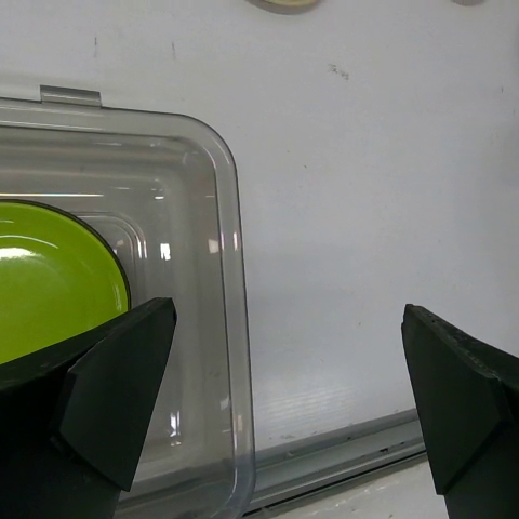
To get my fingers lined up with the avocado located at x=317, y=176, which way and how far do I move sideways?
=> No avocado in view, so I can't say.
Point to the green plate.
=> x=22, y=281
